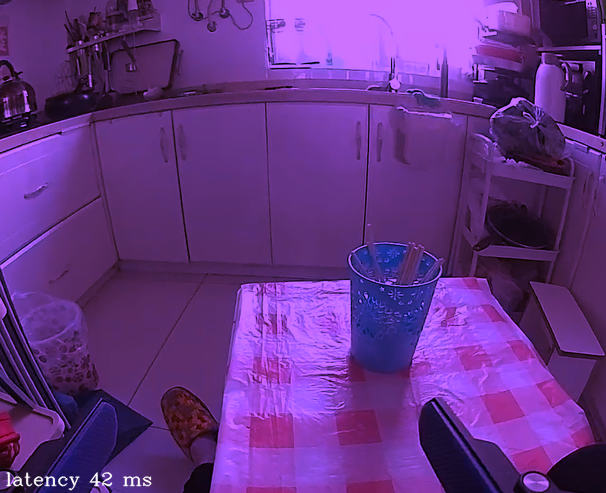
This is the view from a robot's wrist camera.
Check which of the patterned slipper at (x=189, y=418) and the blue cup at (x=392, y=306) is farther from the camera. the patterned slipper
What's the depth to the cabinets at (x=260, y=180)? about 1.41 m
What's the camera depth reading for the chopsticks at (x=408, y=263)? about 0.55 m
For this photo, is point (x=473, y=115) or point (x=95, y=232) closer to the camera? point (x=473, y=115)
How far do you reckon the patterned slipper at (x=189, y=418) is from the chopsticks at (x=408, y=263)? about 0.59 m
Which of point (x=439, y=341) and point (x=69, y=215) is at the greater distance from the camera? point (x=69, y=215)
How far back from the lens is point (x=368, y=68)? about 1.71 m
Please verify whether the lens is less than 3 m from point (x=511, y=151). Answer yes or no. yes
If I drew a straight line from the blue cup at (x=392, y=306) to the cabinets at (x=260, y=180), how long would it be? about 1.04 m
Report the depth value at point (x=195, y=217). about 1.50 m
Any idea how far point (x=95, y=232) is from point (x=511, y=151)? about 1.61 m
